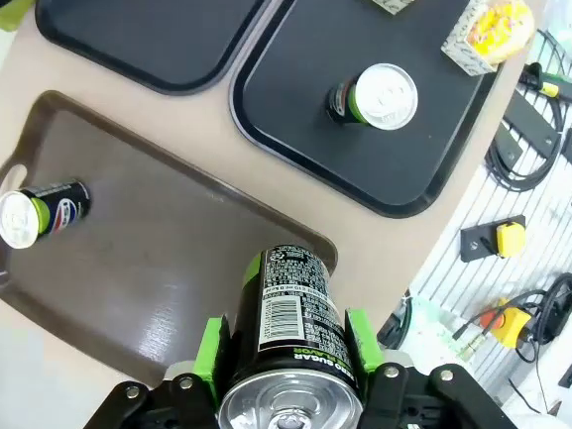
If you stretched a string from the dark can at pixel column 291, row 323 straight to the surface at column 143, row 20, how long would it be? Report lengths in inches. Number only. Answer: 14.0
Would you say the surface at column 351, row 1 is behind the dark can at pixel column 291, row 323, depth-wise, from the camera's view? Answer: Yes.
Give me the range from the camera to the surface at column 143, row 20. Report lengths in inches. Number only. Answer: 13.0
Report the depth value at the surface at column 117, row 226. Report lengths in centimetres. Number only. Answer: 38.0
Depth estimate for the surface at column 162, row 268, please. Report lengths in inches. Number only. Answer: 15.6
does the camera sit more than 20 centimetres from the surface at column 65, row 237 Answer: Yes.
